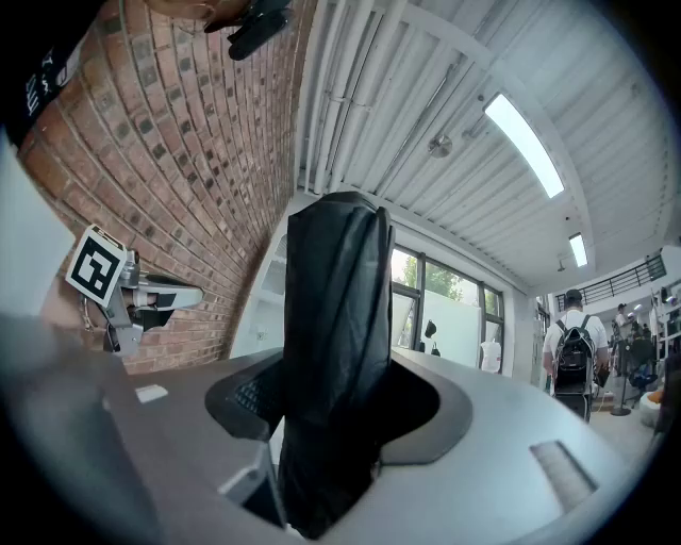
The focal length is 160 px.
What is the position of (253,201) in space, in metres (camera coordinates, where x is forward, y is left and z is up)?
(0.927, 0.554, 0.438)

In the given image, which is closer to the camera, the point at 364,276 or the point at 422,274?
the point at 364,276

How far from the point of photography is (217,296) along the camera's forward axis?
0.834m

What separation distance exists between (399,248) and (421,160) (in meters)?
1.279

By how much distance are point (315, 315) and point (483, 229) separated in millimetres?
2826

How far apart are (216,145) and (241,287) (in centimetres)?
100.1

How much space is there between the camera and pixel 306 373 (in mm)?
73

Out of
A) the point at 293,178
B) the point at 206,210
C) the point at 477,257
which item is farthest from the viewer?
the point at 477,257

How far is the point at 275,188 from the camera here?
118.5 centimetres

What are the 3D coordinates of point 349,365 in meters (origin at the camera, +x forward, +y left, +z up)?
(0.072, -0.005, -0.047)

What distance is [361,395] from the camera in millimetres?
72

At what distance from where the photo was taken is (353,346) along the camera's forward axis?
73mm

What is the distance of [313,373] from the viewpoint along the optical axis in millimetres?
72

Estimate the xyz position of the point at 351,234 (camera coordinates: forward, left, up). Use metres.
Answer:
(0.079, -0.006, 0.017)

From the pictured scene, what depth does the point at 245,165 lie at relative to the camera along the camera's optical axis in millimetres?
674

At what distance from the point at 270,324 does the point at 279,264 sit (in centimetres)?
53.7

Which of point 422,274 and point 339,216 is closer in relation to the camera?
point 339,216

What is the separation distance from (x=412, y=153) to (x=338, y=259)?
6.056ft

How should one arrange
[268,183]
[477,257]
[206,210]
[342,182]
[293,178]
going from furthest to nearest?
[477,257] → [342,182] → [293,178] → [268,183] → [206,210]

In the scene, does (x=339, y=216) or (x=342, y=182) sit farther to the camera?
(x=342, y=182)

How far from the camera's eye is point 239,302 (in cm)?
120.1

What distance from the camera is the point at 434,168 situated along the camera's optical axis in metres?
1.381

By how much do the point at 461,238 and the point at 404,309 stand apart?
1462 mm
